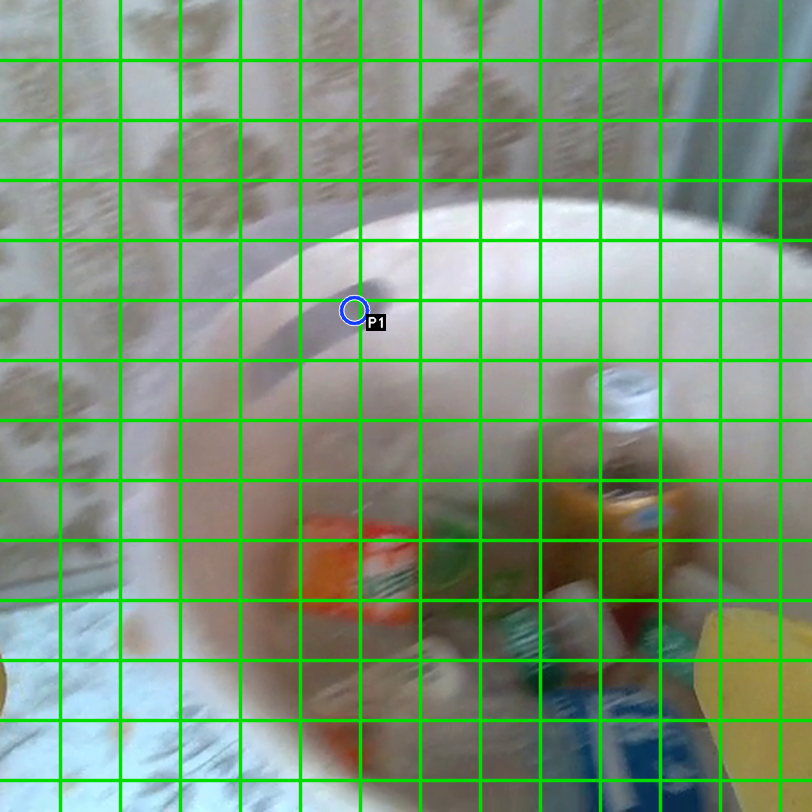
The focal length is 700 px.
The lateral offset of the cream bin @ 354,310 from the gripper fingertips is 0.3 inches right.
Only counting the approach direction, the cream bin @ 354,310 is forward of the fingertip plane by 9.5 inches.
